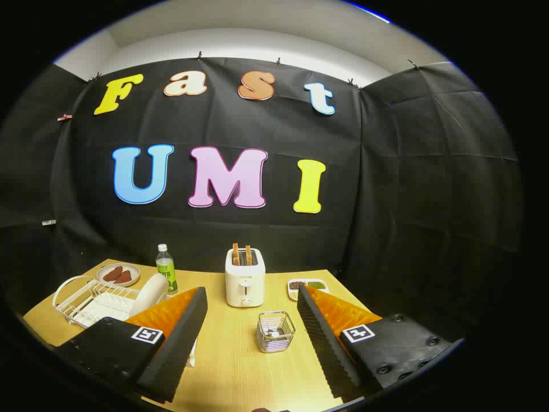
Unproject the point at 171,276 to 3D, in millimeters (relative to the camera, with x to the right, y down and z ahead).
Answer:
(-335, 266, 507)

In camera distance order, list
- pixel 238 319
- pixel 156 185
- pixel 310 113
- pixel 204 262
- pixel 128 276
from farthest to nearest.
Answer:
pixel 310 113 → pixel 204 262 → pixel 156 185 → pixel 128 276 → pixel 238 319

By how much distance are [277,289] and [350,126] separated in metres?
1.069

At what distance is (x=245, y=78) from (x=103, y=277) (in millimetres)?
1277

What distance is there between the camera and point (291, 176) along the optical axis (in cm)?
88.3

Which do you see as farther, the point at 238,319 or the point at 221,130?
the point at 221,130

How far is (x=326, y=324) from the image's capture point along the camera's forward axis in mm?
83

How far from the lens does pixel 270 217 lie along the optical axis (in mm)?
866

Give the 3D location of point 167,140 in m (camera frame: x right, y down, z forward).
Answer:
(-0.470, -0.348, 0.698)

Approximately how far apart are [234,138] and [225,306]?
77.7cm

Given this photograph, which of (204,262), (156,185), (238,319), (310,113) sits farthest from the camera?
(310,113)

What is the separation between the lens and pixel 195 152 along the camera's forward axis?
2.422 feet

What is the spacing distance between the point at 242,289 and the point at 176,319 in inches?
17.72

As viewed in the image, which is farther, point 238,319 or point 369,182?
point 369,182

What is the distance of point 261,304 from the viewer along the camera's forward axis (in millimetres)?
516

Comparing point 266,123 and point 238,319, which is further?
point 266,123

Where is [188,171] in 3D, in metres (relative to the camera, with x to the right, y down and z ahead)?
(-0.368, -0.173, 0.738)

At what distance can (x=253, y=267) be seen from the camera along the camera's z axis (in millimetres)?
517

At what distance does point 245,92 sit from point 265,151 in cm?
38.9

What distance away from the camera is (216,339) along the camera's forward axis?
1.147 feet

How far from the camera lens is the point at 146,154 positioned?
67.3 cm

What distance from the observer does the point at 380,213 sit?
907 mm

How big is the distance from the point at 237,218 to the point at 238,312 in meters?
0.463
